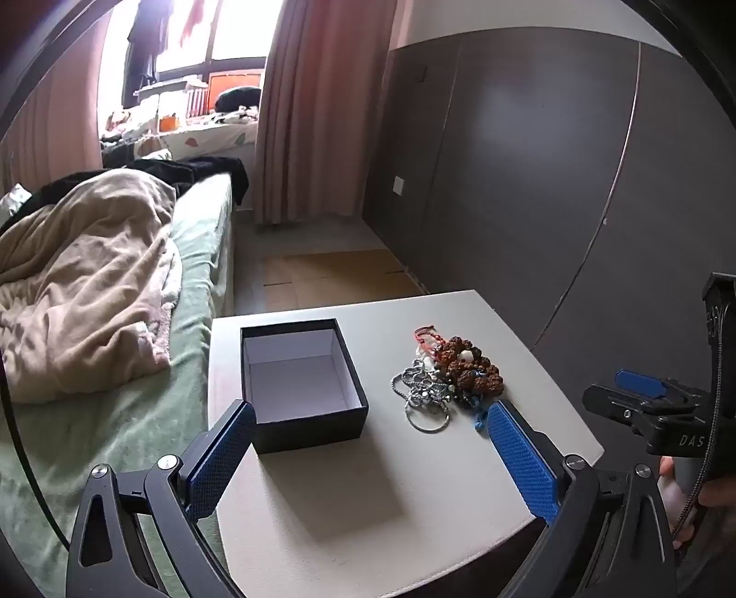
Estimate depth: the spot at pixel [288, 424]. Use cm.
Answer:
Close to 20.5 centimetres.
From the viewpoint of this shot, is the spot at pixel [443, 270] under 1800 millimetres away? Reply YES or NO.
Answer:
YES.
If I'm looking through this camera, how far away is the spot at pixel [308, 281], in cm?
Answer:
The spot at pixel [308, 281] sits about 121.2 centimetres away.
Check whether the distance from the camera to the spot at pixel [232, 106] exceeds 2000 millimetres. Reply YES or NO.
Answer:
NO.
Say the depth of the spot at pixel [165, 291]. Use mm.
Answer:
Looks like 358 millimetres.
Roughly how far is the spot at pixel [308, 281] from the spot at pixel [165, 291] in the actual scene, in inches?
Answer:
The distance is about 34.1 inches.
